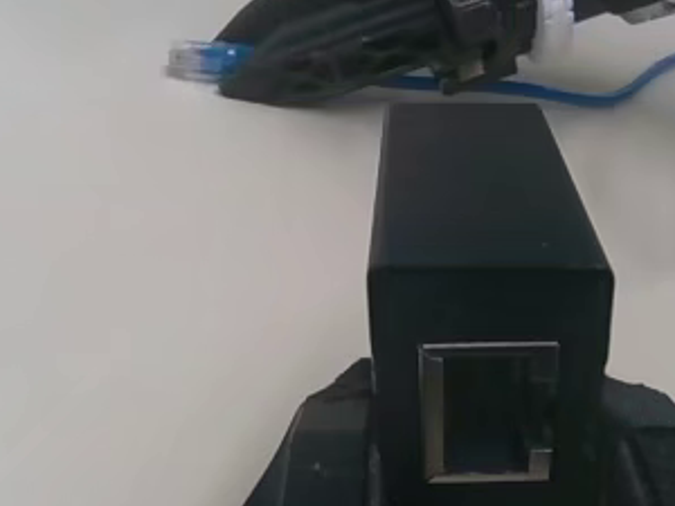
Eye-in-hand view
In this picture, how far from the camera is the spot at (327, 493) (millimeters)? Digits only.
=> 71
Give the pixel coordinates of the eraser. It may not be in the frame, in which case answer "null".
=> null
How far is the box located at (480, 320) from where the picture was taken (millimeters)? Digits only. It may not be in the frame, in which case answer "null".
=> 72
